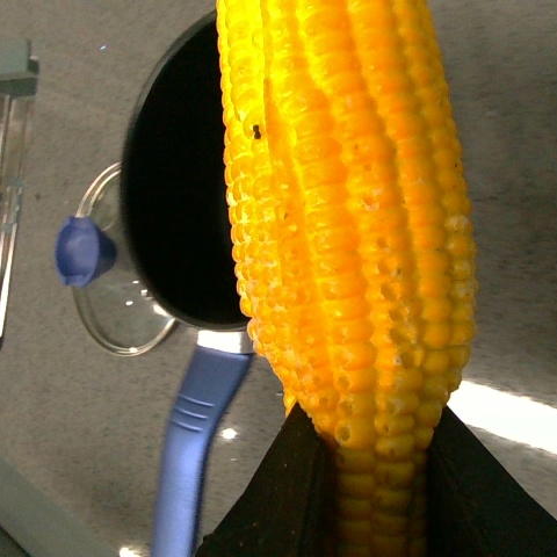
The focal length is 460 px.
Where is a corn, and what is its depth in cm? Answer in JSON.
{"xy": [349, 202], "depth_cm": 7.6}
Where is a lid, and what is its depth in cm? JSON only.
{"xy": [122, 316], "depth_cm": 40.6}
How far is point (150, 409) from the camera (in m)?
0.39
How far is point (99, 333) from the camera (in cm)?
41.7
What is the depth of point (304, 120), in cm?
7.7
